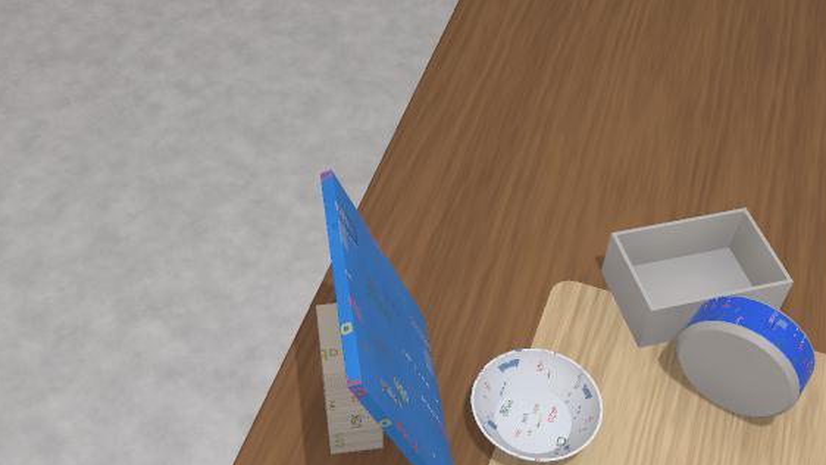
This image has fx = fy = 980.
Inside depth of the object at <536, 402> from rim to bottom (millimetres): 22
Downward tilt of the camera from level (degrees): 48
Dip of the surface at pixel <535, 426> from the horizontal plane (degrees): 0
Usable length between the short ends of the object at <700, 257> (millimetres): 104
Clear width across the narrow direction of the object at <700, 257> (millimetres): 69
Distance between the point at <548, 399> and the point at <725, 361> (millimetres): 121
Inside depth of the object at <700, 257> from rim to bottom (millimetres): 42
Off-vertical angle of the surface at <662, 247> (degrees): 0
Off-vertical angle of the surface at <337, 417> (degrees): 0
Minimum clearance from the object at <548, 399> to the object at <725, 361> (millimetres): 62
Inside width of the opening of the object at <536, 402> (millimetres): 85
